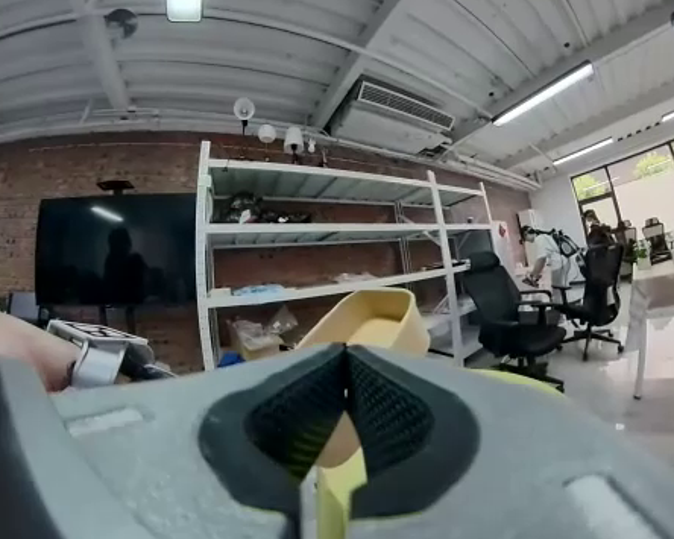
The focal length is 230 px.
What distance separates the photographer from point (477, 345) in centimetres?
241.9

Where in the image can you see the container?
(371, 319)

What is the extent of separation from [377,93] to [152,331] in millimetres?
2964

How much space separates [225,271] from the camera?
1.956 m

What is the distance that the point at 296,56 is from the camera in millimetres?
1533

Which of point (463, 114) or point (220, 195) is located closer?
point (220, 195)

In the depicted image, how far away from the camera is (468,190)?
2476 mm

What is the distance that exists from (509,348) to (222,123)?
3.169 m

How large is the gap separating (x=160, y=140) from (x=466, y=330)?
13.958ft

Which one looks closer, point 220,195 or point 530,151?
point 220,195

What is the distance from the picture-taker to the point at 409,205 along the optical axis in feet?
9.484

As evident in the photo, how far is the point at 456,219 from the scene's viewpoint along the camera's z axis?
329.3 cm

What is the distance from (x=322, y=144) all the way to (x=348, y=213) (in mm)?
880

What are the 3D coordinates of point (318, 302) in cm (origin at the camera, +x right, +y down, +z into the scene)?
(-18.5, 32.9, 226.1)

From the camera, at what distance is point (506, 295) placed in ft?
5.996

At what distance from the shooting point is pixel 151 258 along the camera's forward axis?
1312 mm

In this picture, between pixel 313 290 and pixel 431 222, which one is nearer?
pixel 313 290

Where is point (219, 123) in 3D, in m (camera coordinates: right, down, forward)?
(-1.176, -1.397, 1.839)
